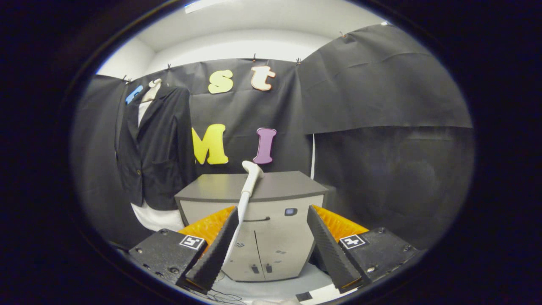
How far is the small blue-lit button near (290, 211) from where the picture was taken, in m? Roughly is fine.
0.41 m
closer to camera: the spot at (334, 137) or the white garment steamer wand near (251, 179)?
the white garment steamer wand near (251, 179)
Please give distance of the small blue-lit button near (290, 211) from the white garment steamer wand near (251, 179). Use m. Roughly is fine.
0.18 m
Which one is more in the foreground, the spot at (268, 140) or the grey cabinet near (280, 186)?
the grey cabinet near (280, 186)
